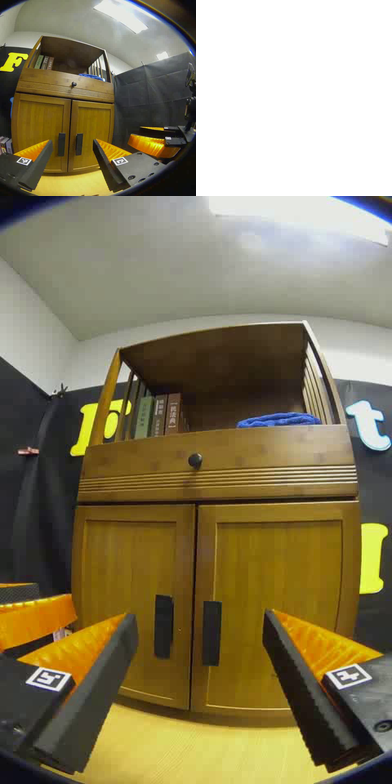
> Point (105,45) is further than point (4,111) by how much? Use centimeters. Digits only.
156.9
> Estimate the camera's range to point (100,111). Use centimeters. Digits only.
47.5
> hey which is further back, the shoe cabinet at (65,114) or point (117,50)
point (117,50)
> What's the distance from my viewpoint to point (133,88)? Use centimeters. Digits only.
123.0
